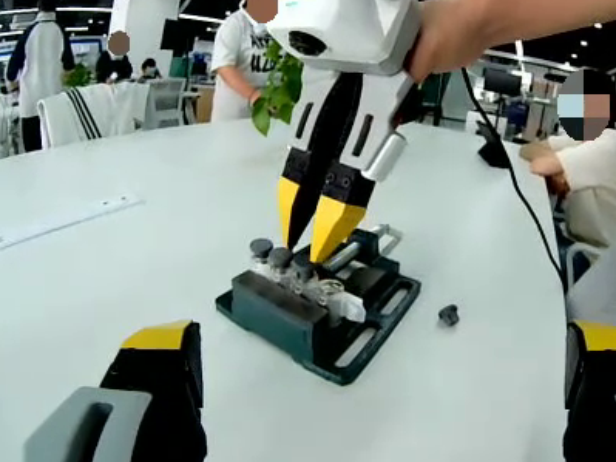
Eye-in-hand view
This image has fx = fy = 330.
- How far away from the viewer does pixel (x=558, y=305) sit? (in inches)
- I'd say 10.6 inches.
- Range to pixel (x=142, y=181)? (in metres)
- Looks like 0.569 metres.
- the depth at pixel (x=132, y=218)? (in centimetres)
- Close to 42.7 centimetres.
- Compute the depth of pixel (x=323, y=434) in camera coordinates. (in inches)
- Roughly 6.8 inches.
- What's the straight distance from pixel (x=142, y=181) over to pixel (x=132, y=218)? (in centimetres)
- I get 17.2 centimetres.
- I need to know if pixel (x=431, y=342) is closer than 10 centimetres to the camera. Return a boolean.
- false
